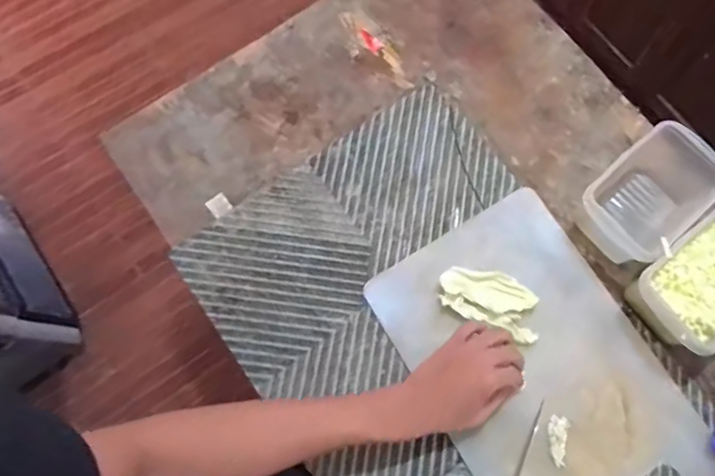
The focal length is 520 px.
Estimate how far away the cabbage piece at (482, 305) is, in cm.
60.2
